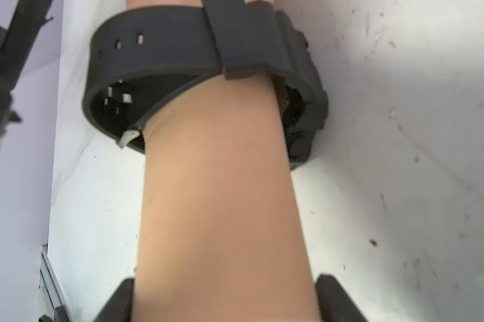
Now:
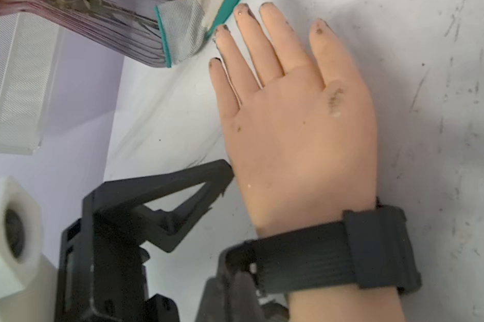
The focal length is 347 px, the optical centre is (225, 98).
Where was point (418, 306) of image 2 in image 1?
[331, 137]
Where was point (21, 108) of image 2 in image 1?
out of view
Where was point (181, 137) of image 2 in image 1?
hidden
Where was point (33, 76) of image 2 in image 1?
out of view
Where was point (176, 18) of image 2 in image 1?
out of view
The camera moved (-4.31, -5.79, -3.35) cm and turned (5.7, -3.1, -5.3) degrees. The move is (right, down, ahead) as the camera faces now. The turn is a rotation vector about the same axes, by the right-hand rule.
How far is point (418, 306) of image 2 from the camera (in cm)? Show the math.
Match in image 1: (331, 137)
Lens distortion: small, but non-square pixels can throw off triangulation
Estimated depth: about 15.4 cm
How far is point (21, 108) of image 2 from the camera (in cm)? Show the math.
Match in image 1: out of view, so can't triangulate
Estimated depth: about 53.3 cm
